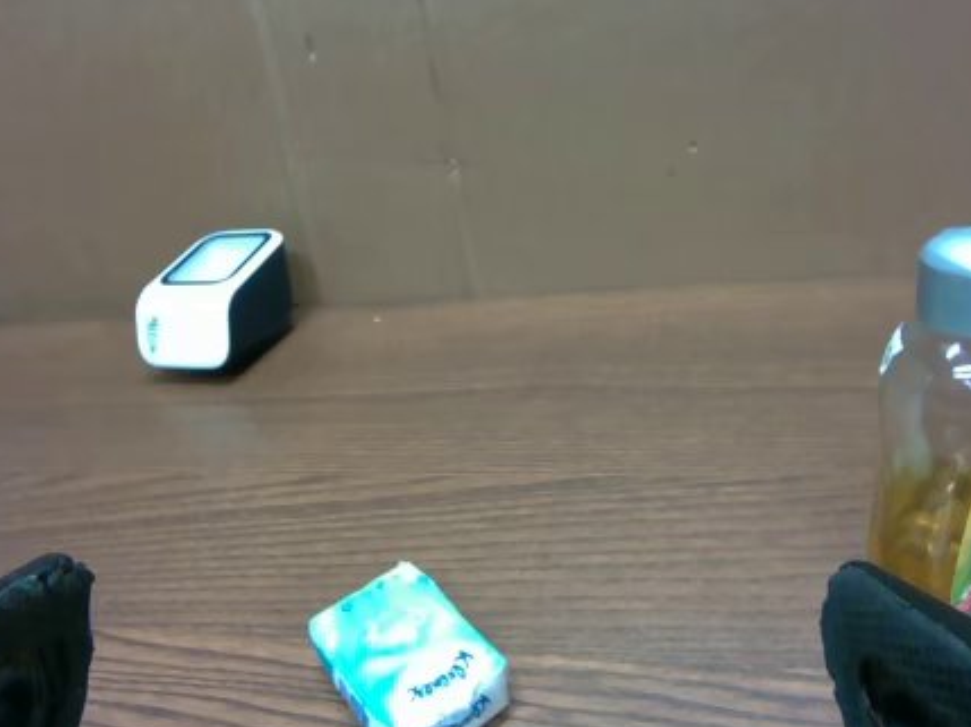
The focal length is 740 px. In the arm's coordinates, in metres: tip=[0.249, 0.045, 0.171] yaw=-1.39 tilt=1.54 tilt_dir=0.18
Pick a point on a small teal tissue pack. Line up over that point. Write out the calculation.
Small teal tissue pack: at (408, 648)
Going straight down, the gripper lands: below the picture
Error right in the picture ≈ -0.049 m
Error up in the picture ≈ 0.127 m
Picture right, in the arm's axes = (cos(yaw), sin(yaw)) = (cos(-1.39), sin(-1.39)) = (0.180, -0.984)
Picture up, in the arm's axes = (-sin(yaw), cos(yaw)) = (0.984, 0.180)
Move = error right · picture right + error up · picture up = -0.049 · (0.180, -0.984) + 0.127 · (0.984, 0.180) = (0.116, 0.071) m
Goal = tip + move = (0.249, 0.045) + (0.116, 0.071) = (0.365, 0.116) m
Length of the move = √(0.116² + 0.071²) = 0.136 m
Already lined up (within 0.02 m)? 0.136 ≥ 0.02, so no
